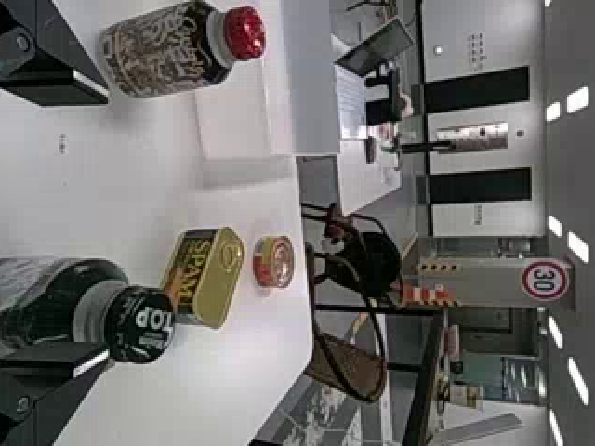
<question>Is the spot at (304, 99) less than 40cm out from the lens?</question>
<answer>no</answer>
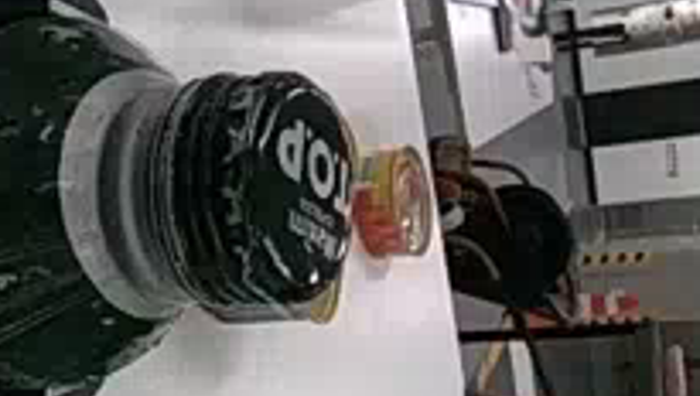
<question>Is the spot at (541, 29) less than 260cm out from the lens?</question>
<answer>yes</answer>
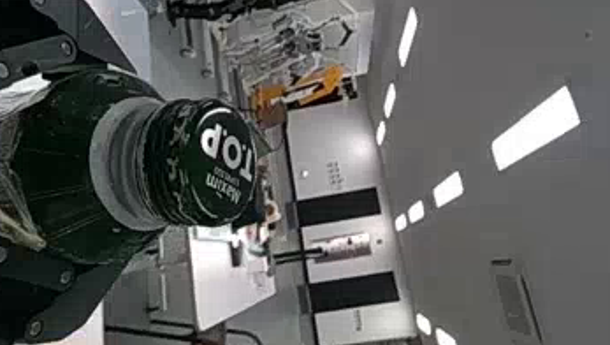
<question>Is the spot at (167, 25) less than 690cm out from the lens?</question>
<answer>yes</answer>
